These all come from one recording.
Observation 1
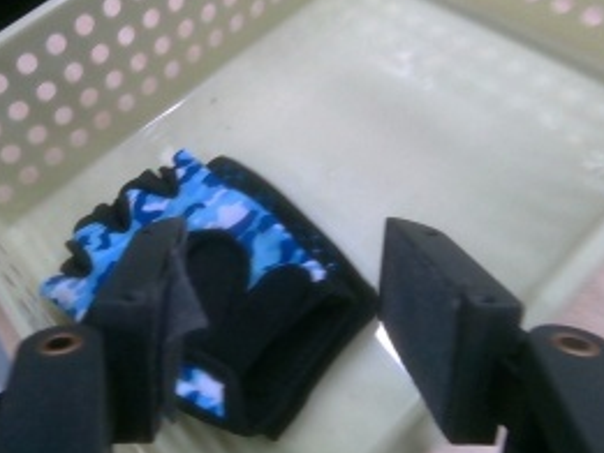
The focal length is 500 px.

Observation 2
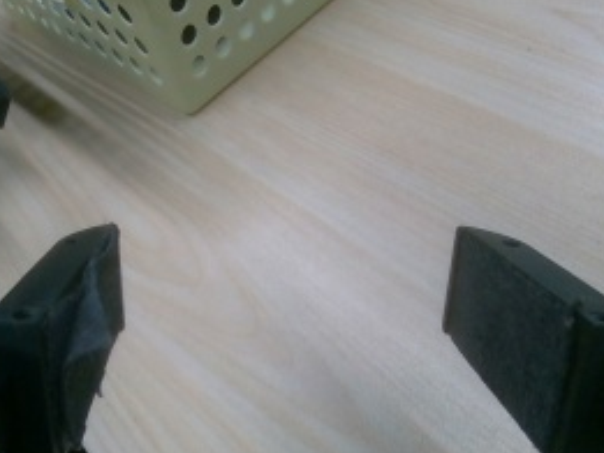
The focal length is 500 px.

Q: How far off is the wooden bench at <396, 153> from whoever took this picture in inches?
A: 8.0 in
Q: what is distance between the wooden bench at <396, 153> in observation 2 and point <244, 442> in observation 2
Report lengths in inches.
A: 4.7 in
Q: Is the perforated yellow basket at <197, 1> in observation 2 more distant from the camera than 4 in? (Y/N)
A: Y
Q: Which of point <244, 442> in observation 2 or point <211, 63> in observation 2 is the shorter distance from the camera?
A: point <244, 442> in observation 2
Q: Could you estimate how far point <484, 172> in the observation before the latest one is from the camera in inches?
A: 9.3 in
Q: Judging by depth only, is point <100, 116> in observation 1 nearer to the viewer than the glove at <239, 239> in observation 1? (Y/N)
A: N
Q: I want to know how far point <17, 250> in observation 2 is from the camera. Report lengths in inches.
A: 7.9 in
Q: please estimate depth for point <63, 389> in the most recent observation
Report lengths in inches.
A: 2.6 in
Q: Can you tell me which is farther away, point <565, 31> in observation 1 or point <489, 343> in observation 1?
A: point <565, 31> in observation 1
